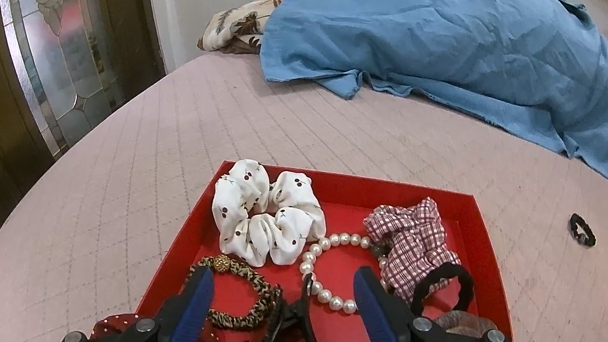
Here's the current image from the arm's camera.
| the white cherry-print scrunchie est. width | 3 inches. |
